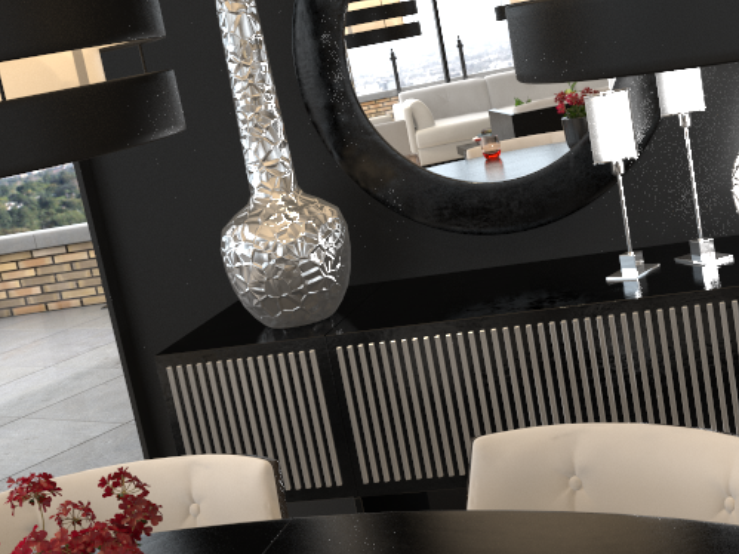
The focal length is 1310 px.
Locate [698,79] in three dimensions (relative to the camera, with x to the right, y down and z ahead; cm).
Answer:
(81, -49, 320)

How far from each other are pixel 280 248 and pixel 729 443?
5.39ft

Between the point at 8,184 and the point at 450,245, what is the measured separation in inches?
55.4

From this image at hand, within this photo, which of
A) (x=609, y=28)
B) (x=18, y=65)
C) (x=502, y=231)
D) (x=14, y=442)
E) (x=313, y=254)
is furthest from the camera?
(x=14, y=442)

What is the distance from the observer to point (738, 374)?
9.93 ft

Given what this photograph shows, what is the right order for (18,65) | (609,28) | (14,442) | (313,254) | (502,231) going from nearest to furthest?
(609,28)
(18,65)
(313,254)
(502,231)
(14,442)

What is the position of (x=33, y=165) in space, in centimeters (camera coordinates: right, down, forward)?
(-30, -10, 117)

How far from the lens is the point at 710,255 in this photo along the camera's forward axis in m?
3.31

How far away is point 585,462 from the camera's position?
2.08 metres

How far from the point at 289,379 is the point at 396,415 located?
0.29 m

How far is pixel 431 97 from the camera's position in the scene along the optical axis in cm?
367

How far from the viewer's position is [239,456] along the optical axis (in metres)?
2.30

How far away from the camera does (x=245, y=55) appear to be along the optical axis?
3.37 metres

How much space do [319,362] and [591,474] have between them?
1329mm

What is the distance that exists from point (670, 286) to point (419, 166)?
2.99 ft

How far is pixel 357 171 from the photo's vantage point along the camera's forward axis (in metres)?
3.77

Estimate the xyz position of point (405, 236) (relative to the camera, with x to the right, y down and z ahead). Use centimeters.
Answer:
(10, -12, 380)

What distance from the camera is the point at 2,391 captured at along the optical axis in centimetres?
429

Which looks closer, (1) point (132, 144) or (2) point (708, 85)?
(1) point (132, 144)

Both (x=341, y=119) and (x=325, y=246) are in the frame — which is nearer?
(x=325, y=246)

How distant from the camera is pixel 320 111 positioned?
12.3ft

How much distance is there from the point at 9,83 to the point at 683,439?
1.19 m

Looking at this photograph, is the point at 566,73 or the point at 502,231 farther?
the point at 502,231
